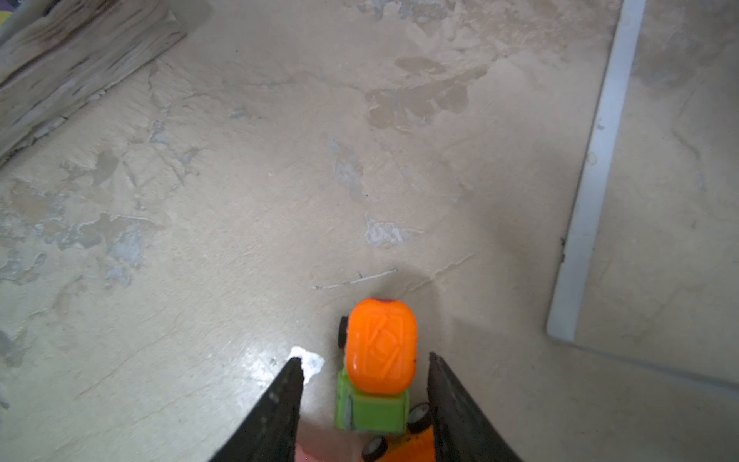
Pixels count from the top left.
Find the distance between the spot at (x=270, y=159) and the camera. Measure in millimeters. Just the number.
=> 145
Find the distance between the spot at (x=269, y=144) and the camera. Measure in millimeters. Just the number.
=> 147
Find the distance between the spot at (x=612, y=376) and the camera. Measure in millimeters. Just the number.
=> 114
